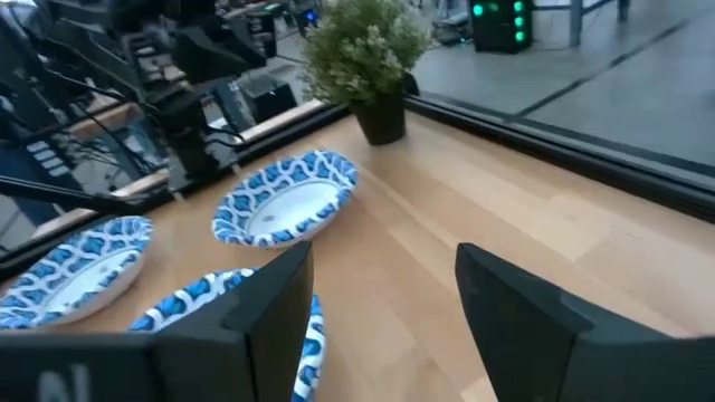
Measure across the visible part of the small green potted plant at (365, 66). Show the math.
Physical size: about 13.6 cm
Endpoints: (305, 50), (405, 77)
Size in pixels = sqrt((405 - 305)^2 + (77 - 50)^2) = 104 px
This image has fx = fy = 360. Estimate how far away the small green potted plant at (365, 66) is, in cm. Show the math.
Depth = focal length * physical size / size in pixels = 360 * 13.6 / 104 = 47.1 cm
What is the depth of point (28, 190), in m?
0.532
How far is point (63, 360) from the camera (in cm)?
3.3
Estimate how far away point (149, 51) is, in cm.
38.5
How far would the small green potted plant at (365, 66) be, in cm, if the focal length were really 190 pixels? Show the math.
Depth = focal length * physical size / size in pixels = 190 * 13.6 / 104 = 24.8 cm
